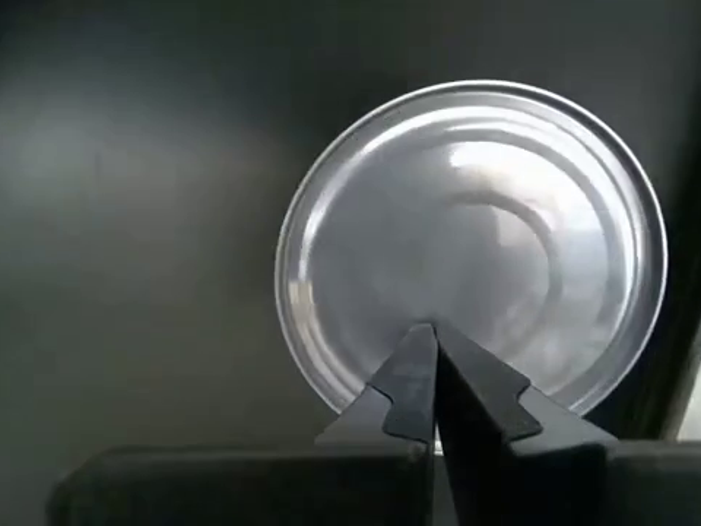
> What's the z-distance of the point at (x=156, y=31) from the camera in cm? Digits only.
12.7
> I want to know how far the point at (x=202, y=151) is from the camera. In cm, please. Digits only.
13.4
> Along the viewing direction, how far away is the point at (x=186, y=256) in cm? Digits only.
14.3
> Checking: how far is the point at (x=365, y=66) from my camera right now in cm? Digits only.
12.6
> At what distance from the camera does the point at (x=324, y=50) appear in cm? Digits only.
12.6
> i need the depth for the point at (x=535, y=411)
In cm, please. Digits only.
6.5
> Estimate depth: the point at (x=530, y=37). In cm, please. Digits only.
12.2
